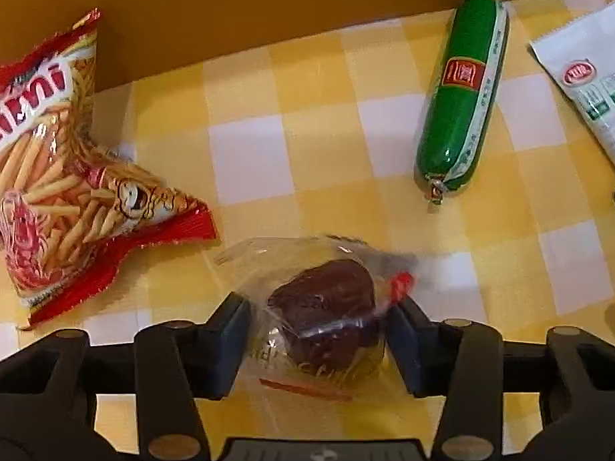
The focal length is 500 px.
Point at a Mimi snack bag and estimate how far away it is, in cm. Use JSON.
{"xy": [70, 207], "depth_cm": 13.2}
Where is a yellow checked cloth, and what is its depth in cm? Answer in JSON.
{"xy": [296, 138], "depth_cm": 18.5}
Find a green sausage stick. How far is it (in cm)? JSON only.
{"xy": [459, 111], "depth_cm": 16.7}
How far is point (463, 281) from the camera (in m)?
0.171
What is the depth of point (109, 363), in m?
0.089
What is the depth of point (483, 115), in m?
0.169
